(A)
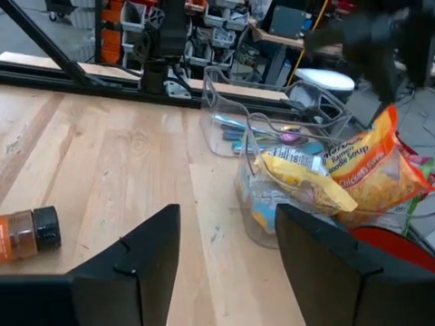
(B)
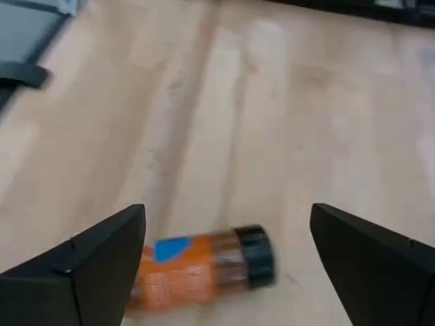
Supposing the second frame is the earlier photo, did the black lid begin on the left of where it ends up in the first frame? no
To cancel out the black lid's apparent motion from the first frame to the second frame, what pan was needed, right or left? right
